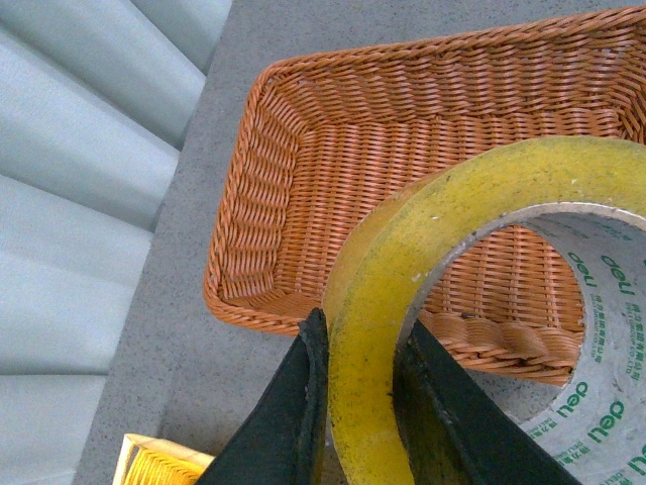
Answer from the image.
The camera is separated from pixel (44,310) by 0.379m.
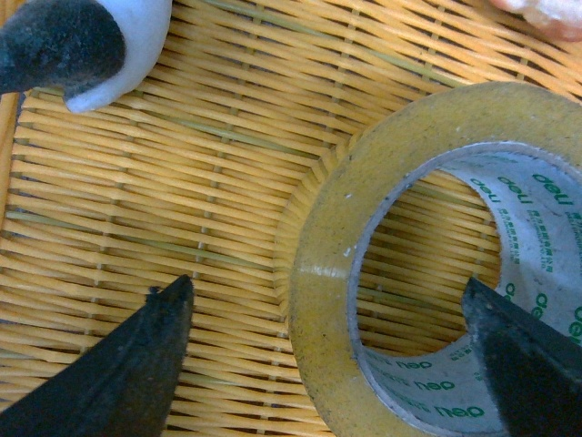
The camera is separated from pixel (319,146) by 0.137m.
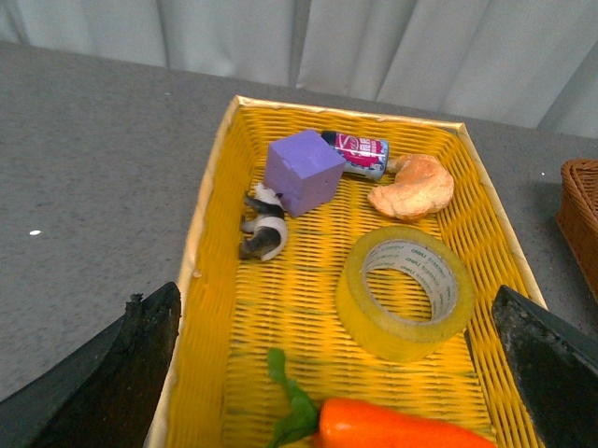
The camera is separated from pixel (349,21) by 0.477m.
